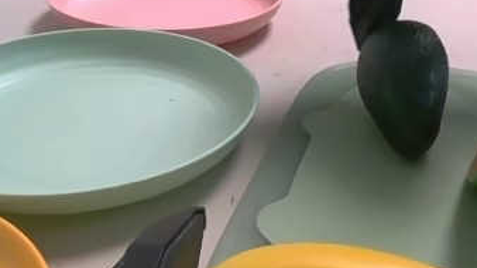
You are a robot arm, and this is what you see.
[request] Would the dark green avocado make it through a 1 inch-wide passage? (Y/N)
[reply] N
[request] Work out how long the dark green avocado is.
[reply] The longest measurement of the dark green avocado is around 3.1 inches.
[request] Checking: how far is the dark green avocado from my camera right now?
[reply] Seen from the camera, the dark green avocado lies at a depth of 12.2 inches.
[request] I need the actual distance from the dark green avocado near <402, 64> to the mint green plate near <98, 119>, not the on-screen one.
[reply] From the dark green avocado near <402, 64> to the mint green plate near <98, 119> it is 7.1 inches.
